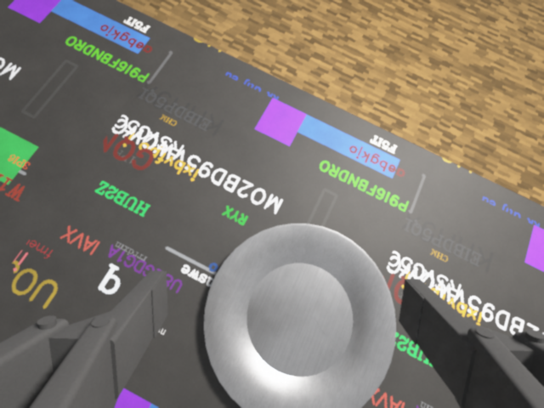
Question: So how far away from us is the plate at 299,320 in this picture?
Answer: 35.2 cm

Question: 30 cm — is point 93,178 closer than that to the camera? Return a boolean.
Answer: False

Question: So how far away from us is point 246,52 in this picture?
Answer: 141.6 cm

